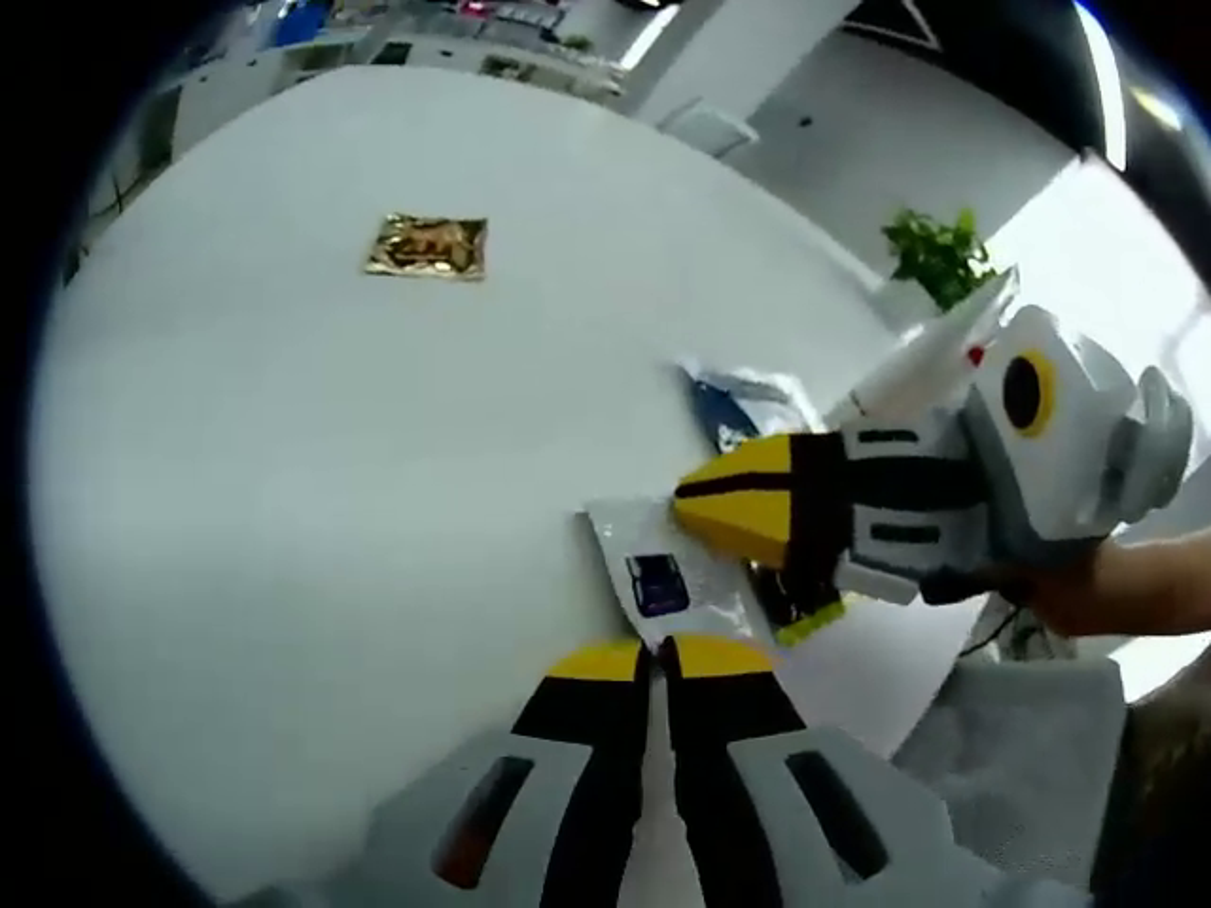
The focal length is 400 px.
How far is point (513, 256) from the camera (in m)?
0.198
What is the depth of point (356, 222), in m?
0.151
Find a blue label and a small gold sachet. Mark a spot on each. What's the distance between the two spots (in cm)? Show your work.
Blue label: pixel (657, 583), depth ~ 13.9 cm
Small gold sachet: pixel (428, 248), depth ~ 16.9 cm
Gap in the image plane ~ 19.8 cm
Depth gap = 16.9 - 13.9 = 3.0 cm
Straight-line distance = sqrt(gap in the image plane**2 + depth gap**2) = sqrt(19.8**2 + 3.0**2) = 20.0 cm
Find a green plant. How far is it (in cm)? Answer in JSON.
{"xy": [937, 258], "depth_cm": 64.3}
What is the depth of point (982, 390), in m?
0.109
